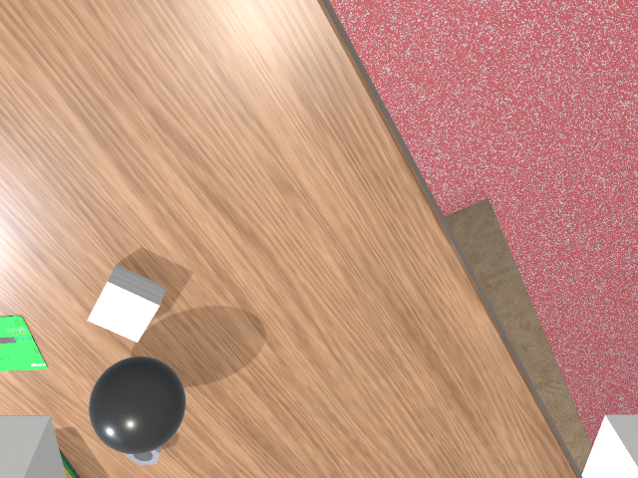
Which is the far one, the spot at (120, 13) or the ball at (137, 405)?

ball at (137, 405)

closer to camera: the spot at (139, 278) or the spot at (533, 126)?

spot at (139, 278)

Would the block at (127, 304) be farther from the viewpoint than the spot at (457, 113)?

no

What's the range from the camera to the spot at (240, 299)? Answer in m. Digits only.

0.407

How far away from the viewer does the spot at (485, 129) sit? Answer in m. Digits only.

1.108

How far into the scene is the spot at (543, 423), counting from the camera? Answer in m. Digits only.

0.468

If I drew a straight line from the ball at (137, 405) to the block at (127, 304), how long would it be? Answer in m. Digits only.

0.067

